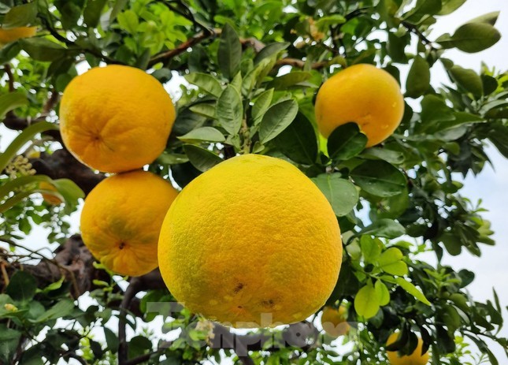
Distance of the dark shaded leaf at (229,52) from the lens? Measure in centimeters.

Around 81.6cm.

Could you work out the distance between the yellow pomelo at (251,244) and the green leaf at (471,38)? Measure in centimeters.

Approximately 47.8cm.

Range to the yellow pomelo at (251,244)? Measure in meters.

Its depth is about 0.580m.

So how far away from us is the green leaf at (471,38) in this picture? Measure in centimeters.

Close to 88.9cm.

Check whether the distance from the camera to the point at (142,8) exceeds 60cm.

Yes

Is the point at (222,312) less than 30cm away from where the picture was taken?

No

